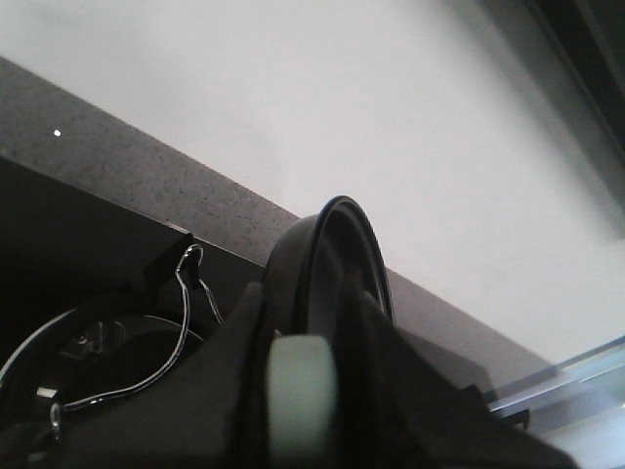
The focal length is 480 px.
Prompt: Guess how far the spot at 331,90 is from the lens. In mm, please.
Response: approx. 432 mm

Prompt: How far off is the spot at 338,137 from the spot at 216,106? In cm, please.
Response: approx. 12.4 cm

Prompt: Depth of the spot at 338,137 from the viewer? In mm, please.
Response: approx. 477 mm

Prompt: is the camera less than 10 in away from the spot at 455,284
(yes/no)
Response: no

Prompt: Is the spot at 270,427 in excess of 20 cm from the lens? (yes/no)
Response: no

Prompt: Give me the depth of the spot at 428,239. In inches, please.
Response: approx. 25.4 in

